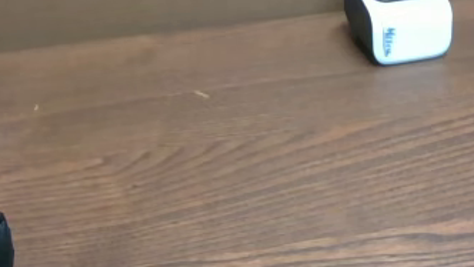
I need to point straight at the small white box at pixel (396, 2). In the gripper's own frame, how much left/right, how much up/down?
0.154 m right and 0.073 m down
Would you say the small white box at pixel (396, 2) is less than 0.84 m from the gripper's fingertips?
yes
